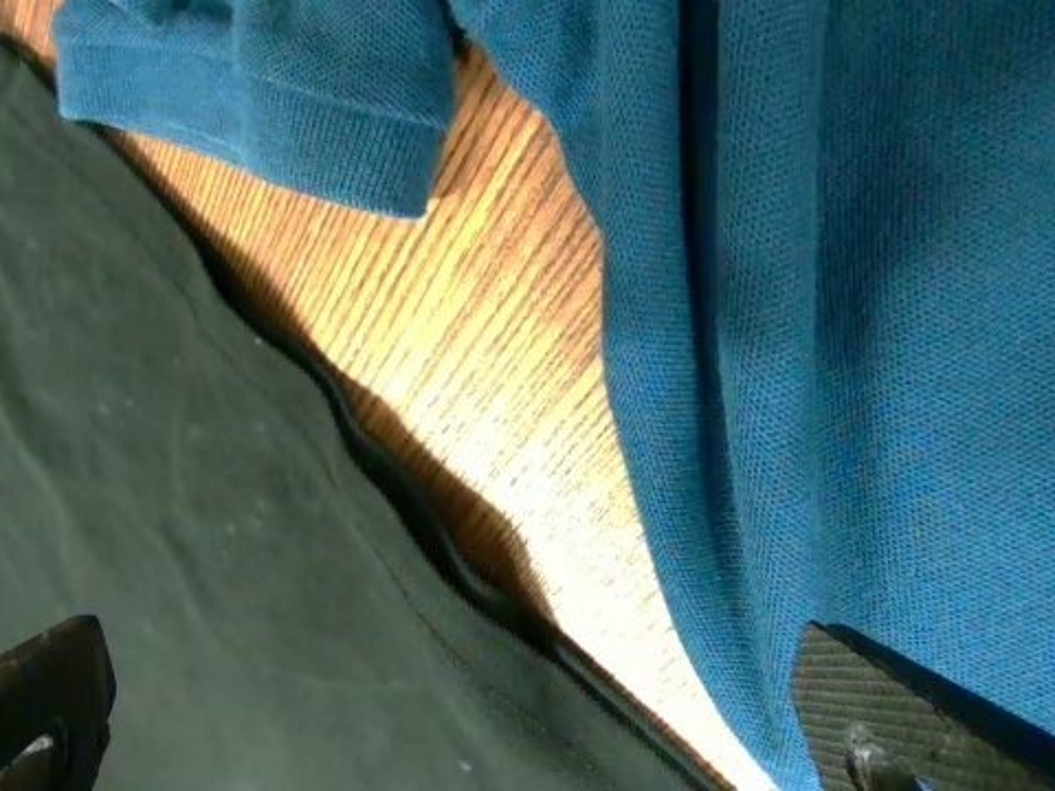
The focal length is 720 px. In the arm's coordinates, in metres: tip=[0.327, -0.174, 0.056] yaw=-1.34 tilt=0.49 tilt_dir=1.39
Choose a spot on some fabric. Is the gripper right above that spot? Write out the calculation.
Fabric: pixel (130, 473)
Going straight down, the gripper lands at: (607, 490)
Offset right in the picture ≈ -0.155 m
Offset up in the picture ≈ -0.023 m, after correcting for the viewing angle (in raw pixels, the point is above the landing spot)
Picture right, in the arm's axes = (cos(yaw), sin(yaw)) = (cos(-1.34), sin(-1.34)) = (0.229, -0.973)
Picture up, in the arm's axes = (-sin(yaw), cos(yaw)) = (0.973, 0.229)
Move = offset right × picture right + offset up × picture up = -0.155 × (0.229, -0.973) + (-0.023) × (0.973, 0.229) = (-0.058, 0.146) m
Target = tip + move = (0.327, -0.174) + (-0.058, 0.146) = (0.269, -0.028) m
Distance to move = √((-0.058)² + 0.146²) = 0.157 m
Lined up (within 0.02 m)? 0.157 ≥ 0.02, so no
